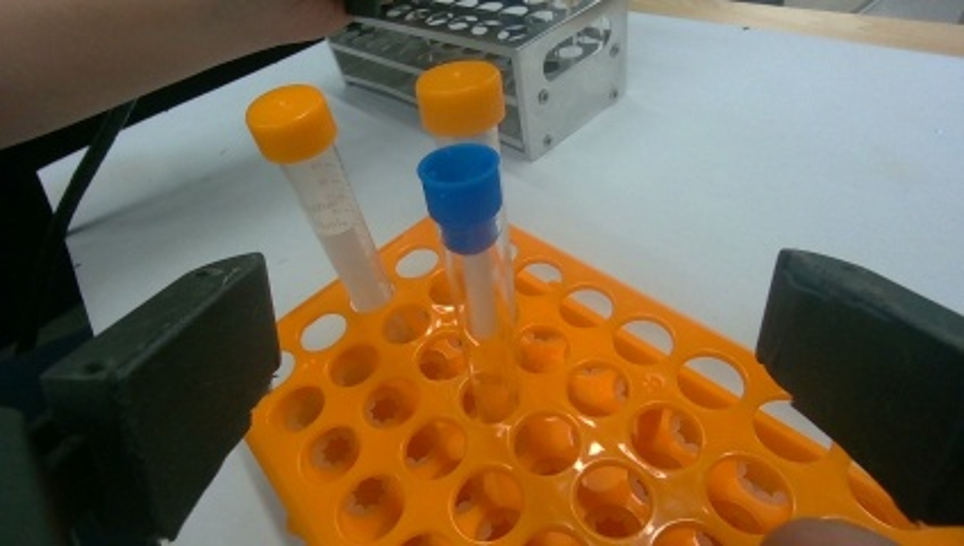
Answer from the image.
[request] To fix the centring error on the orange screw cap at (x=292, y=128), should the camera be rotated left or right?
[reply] left
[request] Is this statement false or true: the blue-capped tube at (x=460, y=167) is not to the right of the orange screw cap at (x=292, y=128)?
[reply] false
